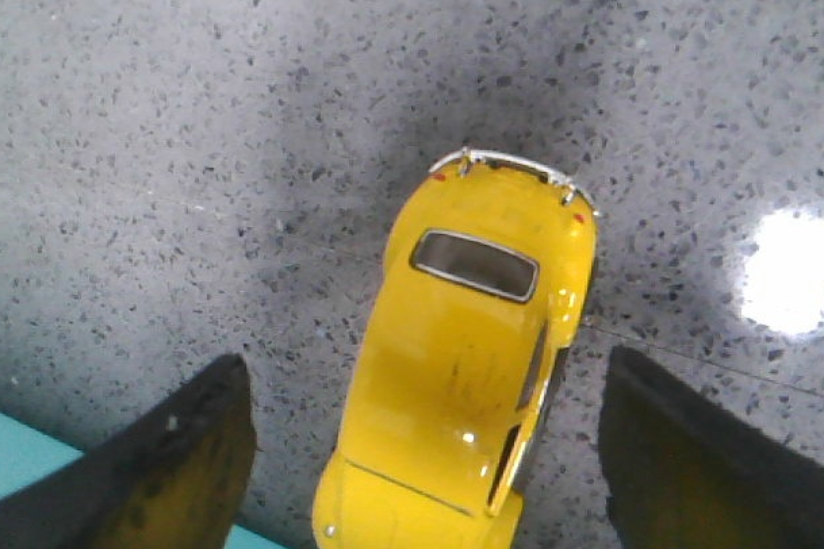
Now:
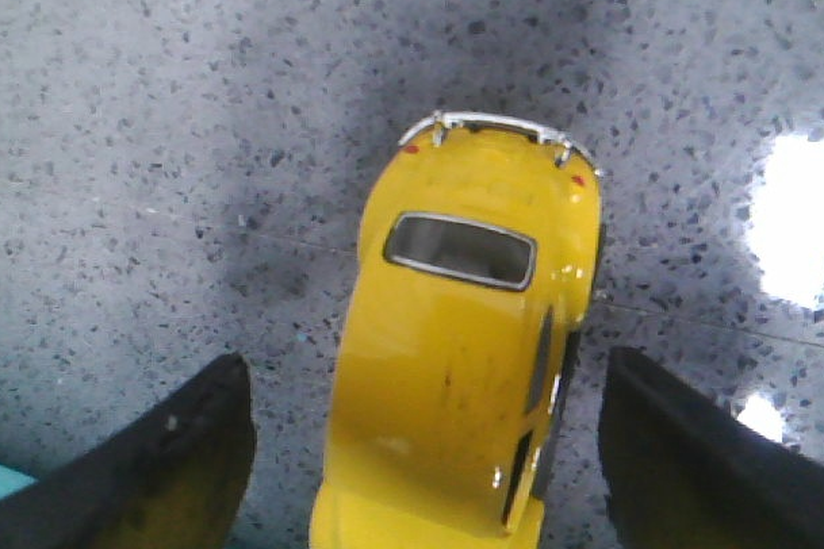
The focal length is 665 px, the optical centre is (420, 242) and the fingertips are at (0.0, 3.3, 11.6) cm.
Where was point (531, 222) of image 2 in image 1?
[536, 248]
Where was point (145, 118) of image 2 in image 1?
[205, 126]
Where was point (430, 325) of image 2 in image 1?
[444, 324]
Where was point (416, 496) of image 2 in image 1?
[415, 472]
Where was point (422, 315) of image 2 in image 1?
[437, 316]
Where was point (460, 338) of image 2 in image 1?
[468, 337]
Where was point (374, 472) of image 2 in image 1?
[381, 447]
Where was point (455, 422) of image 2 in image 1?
[457, 407]
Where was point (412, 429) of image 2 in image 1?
[419, 412]
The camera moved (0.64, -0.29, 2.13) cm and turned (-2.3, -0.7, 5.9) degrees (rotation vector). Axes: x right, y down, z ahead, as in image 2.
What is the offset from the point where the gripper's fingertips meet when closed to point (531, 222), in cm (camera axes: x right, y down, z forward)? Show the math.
Match in image 1: (536, 248)
Lens distortion: small, but the shift is too small to rely on once the turn is undone
Depth by eye: about 11.8 cm
Right of the camera = (x - centre x) * depth / focal length = (531 - 420) * 11.8 / 665 = 2.0 cm
Down from the camera = (y - centre y) * depth / focal length = (222 - 242) * 11.8 / 665 = -0.4 cm
From the fingertips = (right, down, depth) - fingertips = (2.0, -0.4, 11.8) - (0.0, 3.3, 11.6) = (2.0, -3.7, 0.2) cm
If I closed now, would that point be between the fingertips? no
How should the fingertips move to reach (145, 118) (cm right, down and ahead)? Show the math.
Match in image 1: (205, 126)
Lens distortion: small
Without the rotation = (205, 126) rotated by (2.3, 0.7, -5.9) degrees = (200, 121)
Shift in x = 200 - 145 = 55 px
Pixels from centre = 200 - 420 = -220 px
Depth = (focal length * move right - pixels from centre * move ahead) / shift = (665 * 0.64 - (-220) * 2.13) / 55 = (425.6 - (-468.6)) / 55 = 894.2 / 55 = 16.3 cm
Right of the camera = (x - centre x) * depth / focal length = (145 - 420) * 16.3 / 665 = -6.7 cm
Down from the camera = (y - centre y) * depth / focal length = (118 - 242) * 16.3 / 665 = -3.0 cm
From the fingertips = (right, down, depth) - fingertips = (-6.7, -3.0, 16.3) - (0.0, 3.3, 11.6) = (-6.7, -6.3, 4.7) cm
If I closed now, would that point be between the fingertips? no
